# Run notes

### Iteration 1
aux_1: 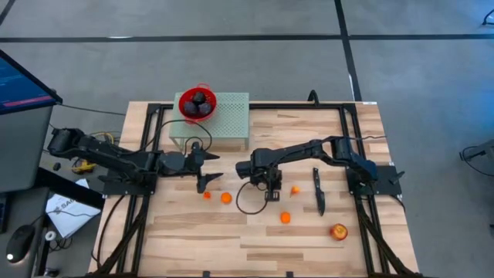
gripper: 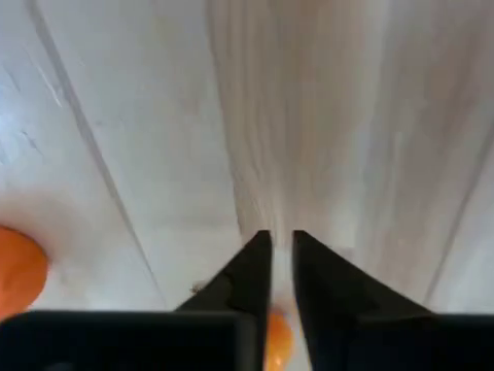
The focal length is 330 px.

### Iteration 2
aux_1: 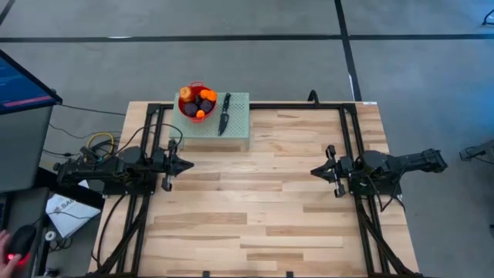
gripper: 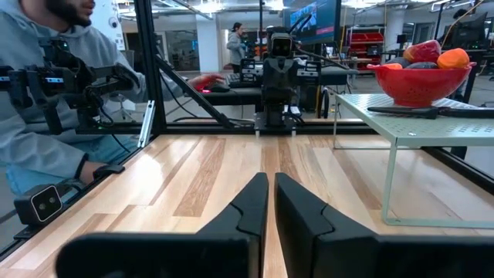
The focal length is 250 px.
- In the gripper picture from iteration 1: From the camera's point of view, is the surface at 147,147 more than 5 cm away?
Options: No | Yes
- Yes
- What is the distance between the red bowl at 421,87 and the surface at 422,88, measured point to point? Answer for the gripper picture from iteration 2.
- 0.3 cm
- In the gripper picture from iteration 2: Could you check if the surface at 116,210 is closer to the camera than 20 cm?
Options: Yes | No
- No
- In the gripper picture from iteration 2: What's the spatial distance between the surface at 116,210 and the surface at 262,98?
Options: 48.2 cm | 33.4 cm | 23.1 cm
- 48.2 cm
